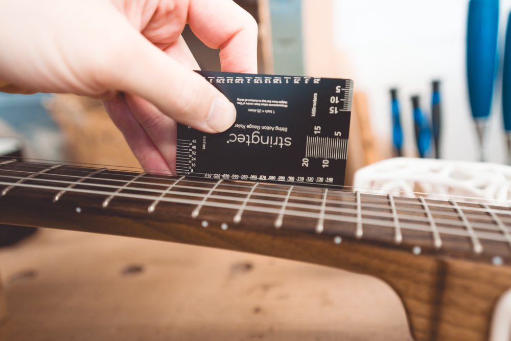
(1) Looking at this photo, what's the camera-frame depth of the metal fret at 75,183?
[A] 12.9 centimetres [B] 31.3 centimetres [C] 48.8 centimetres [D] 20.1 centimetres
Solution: [D]
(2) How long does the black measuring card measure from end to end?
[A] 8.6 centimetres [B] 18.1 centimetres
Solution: [A]
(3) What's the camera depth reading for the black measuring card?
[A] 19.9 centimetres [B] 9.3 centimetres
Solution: [A]
